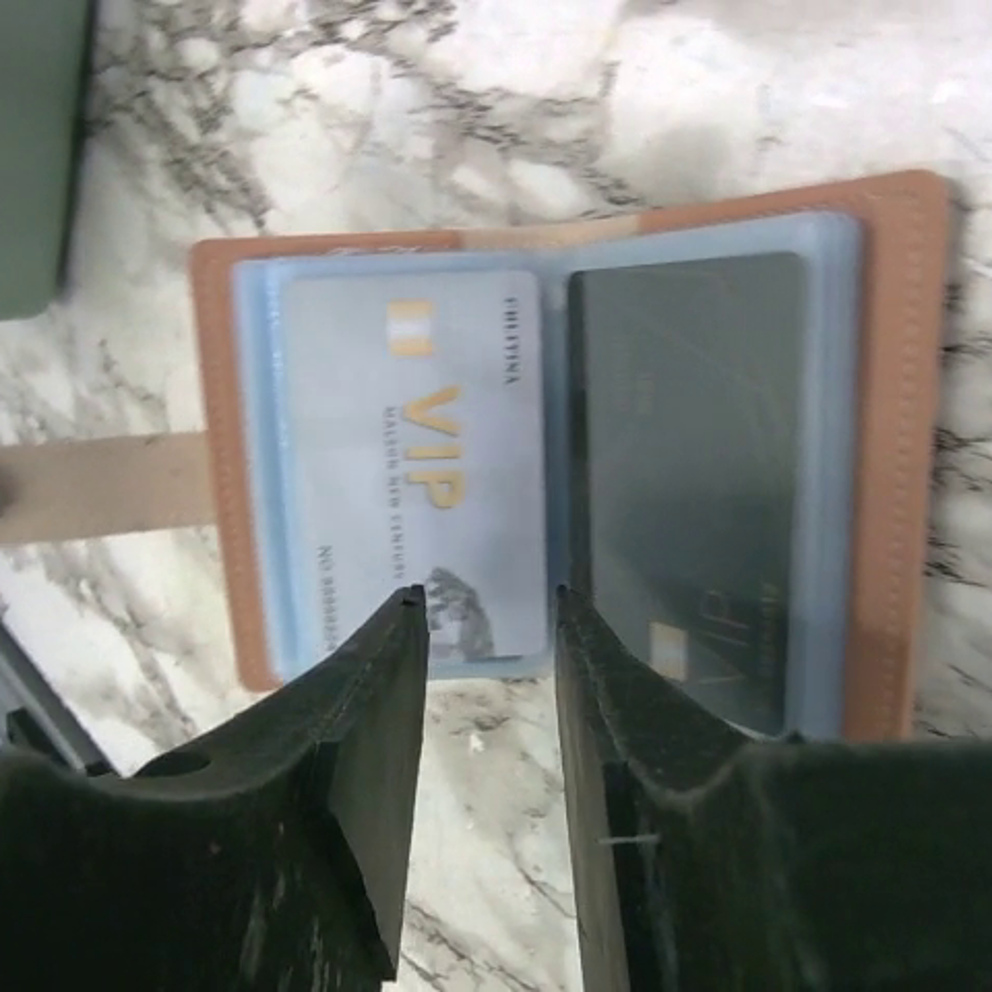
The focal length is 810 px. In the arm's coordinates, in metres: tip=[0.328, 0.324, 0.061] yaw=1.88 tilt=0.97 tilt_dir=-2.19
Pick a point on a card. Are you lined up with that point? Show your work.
Card: pixel (412, 377)
Spot straight below the gripper: (595, 574)
Offset right in the picture ≈ -0.028 m
Offset up in the picture ≈ 0.043 m
Picture right, in the arm's axes = (cos(yaw), sin(yaw)) = (cos(1.88), sin(1.88)) = (-0.304, 0.953)
Picture up, in the arm's axes = (-sin(yaw), cos(yaw)) = (-0.953, -0.304)
Move = offset right × picture right + offset up × picture up = -0.028 × (-0.304, 0.953) + 0.043 × (-0.953, -0.304) = (-0.032, -0.040) m
New position = tip + move = (0.328, 0.324) + (-0.032, -0.040) = (0.296, 0.284) m
Length of the move = √((-0.032)² + (-0.040)²) = 0.051 m
Lined up (within 0.02 m)? 0.051 ≥ 0.02, so no
